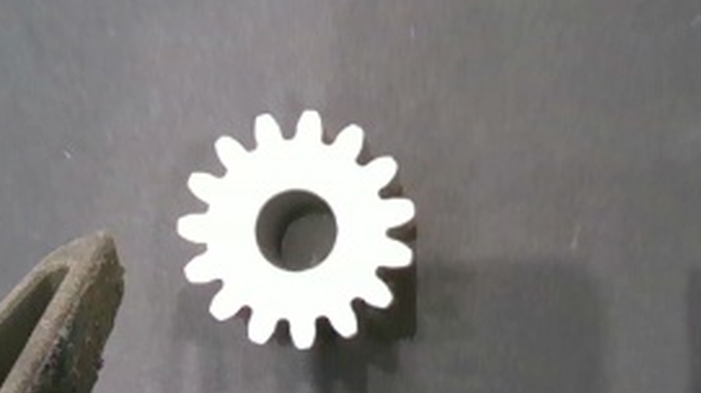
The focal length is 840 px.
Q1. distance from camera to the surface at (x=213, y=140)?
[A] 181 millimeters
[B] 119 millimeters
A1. [A] 181 millimeters

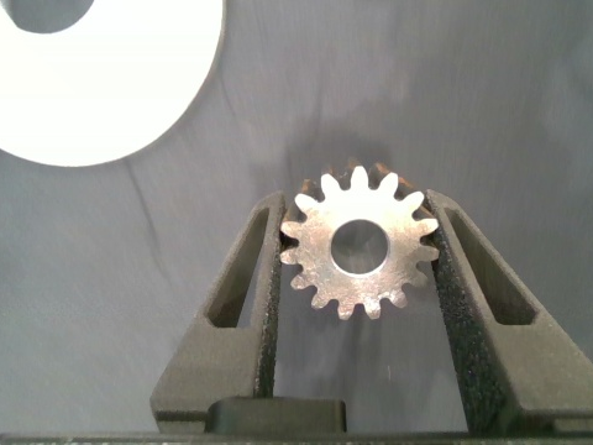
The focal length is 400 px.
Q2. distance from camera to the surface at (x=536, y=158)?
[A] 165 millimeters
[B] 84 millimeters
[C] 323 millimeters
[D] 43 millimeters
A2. [A] 165 millimeters

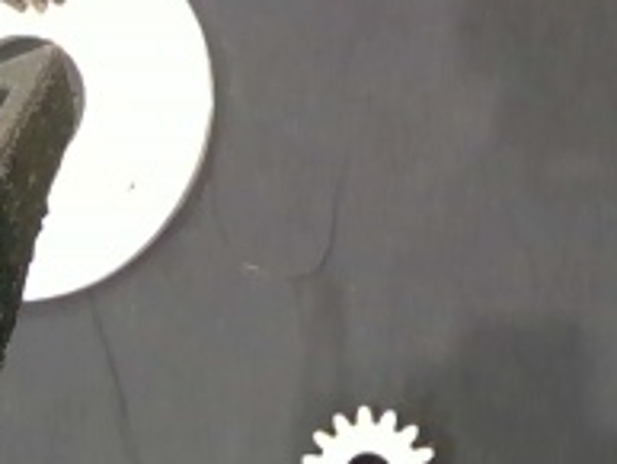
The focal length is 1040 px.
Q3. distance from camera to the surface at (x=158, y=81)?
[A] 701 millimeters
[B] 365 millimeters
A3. [B] 365 millimeters

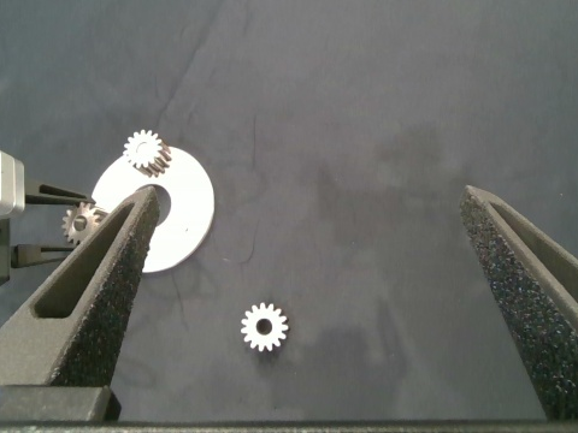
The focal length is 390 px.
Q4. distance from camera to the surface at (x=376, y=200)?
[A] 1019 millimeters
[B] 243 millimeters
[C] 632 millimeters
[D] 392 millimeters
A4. [D] 392 millimeters

